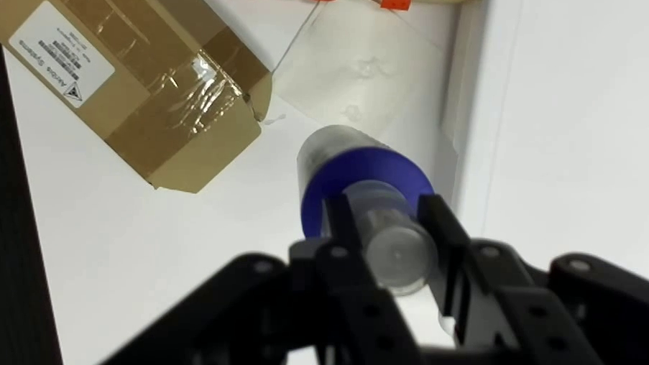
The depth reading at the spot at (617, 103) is 0.427 metres.
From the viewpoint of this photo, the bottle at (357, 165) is 0.189 metres away.
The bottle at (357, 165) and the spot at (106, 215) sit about 0.396 metres from each other.
